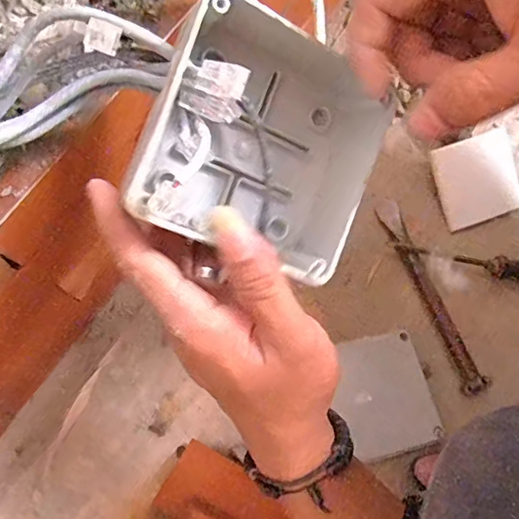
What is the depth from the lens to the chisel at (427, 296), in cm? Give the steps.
Opposite edges: (385, 201), (478, 392)
Actual size parallel to the image plane: about 20.6 cm
Size in pixels = sqrt((478 - 385)^2 + (392 - 201)^2) = 212 px
Focal length: about 520 px
Distance from the camera = focal length * actual size / size in pixels = 520 * 20.6 / 212 = 50.5 cm
